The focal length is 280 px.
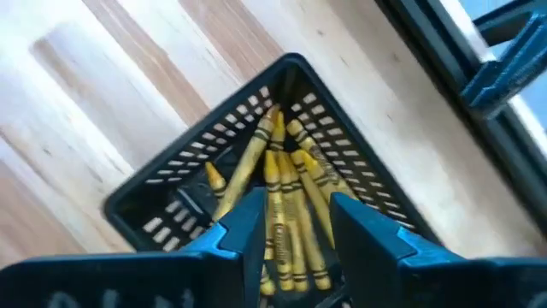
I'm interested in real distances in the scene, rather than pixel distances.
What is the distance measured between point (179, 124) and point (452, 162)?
0.597 feet

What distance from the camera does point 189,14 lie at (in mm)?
168

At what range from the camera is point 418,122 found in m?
0.18

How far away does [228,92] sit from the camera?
0.17m

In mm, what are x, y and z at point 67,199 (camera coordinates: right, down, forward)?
(-133, 29, 172)

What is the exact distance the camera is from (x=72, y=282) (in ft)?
0.12

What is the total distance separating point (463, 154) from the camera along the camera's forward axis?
0.19m

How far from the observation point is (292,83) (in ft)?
0.45

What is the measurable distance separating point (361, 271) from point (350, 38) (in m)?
0.15

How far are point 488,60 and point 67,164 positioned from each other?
0.26 m

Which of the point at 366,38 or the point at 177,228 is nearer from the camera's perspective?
the point at 177,228

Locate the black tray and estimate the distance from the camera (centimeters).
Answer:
(171, 185), 15.7 centimeters

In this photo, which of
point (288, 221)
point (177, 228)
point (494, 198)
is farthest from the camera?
point (494, 198)

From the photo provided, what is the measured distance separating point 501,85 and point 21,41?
0.28 metres

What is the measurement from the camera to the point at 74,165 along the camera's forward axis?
17.1 cm

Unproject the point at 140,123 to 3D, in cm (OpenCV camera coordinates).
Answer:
(-8.6, -1.9, 17.2)

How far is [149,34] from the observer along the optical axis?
0.549ft
